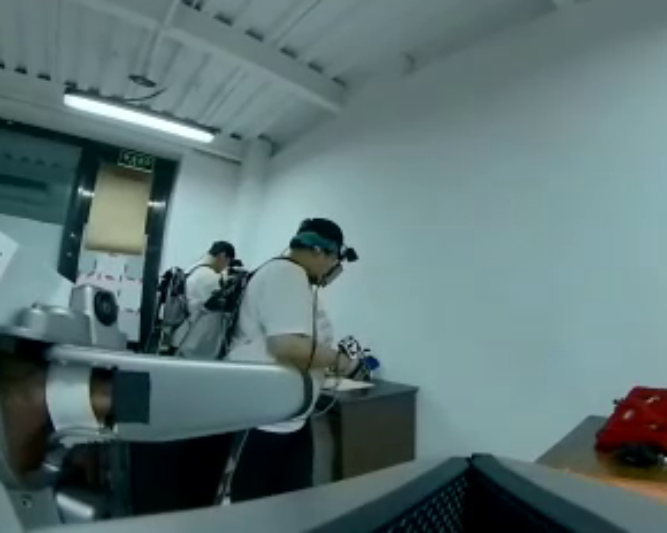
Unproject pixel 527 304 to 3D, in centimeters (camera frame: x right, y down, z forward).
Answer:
(77.0, 15.0, 124.5)

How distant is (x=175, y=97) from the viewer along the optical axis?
10.186ft

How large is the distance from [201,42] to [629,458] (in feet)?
9.53

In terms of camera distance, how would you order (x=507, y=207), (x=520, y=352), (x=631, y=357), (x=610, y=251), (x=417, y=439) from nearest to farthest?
(x=631, y=357)
(x=610, y=251)
(x=520, y=352)
(x=507, y=207)
(x=417, y=439)

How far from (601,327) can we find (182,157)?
12.740ft

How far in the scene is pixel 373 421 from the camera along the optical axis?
1532mm

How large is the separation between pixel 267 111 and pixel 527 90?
2.38 m

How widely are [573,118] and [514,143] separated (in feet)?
0.98

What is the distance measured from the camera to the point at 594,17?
113.9 cm

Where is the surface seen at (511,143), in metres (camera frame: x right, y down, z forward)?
(0.775, -0.593, 1.419)

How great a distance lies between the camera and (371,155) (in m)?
2.29

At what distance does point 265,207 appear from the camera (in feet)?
11.64

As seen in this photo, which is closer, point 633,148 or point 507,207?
point 633,148

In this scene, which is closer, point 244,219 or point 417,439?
point 417,439

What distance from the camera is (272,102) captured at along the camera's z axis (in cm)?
302.6

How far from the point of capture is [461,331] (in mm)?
1508

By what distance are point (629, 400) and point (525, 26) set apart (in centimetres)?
186.9

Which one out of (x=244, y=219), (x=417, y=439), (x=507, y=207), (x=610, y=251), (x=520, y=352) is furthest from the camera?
(x=244, y=219)

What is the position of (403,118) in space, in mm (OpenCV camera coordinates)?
(386, -927, 2088)

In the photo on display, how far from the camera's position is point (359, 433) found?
1491 millimetres

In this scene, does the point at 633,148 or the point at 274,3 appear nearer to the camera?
the point at 633,148

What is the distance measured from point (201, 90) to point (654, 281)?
11.279 ft

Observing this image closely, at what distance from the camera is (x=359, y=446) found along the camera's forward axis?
58.25 inches
